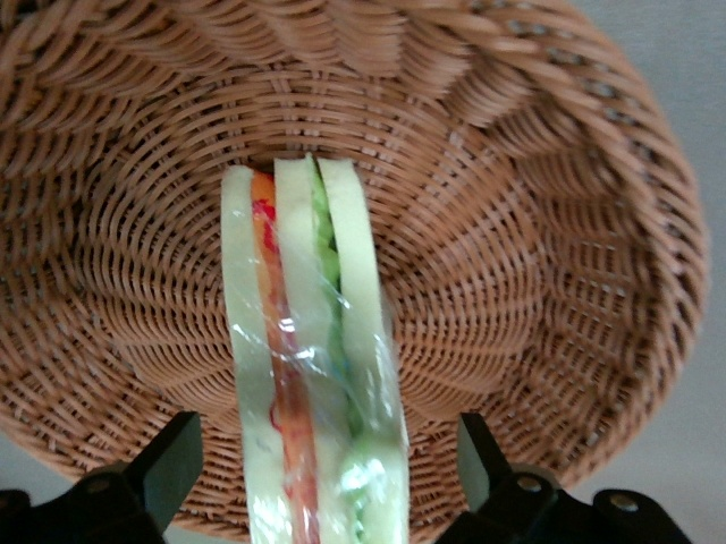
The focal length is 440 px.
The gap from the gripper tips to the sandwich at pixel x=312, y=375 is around 3.3 cm.
